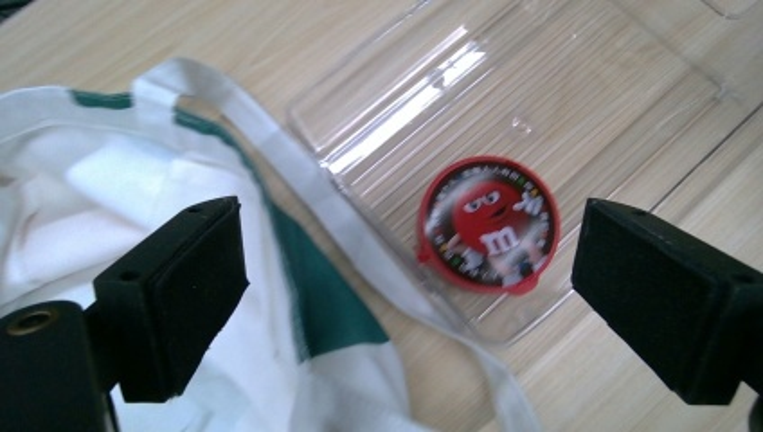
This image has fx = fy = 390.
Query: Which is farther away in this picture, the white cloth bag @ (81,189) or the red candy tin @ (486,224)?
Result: The white cloth bag is deeper.
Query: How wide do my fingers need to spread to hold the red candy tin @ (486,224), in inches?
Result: 2.6 inches or so.
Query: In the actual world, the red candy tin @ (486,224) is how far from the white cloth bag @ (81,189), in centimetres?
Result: Around 23.8 centimetres.
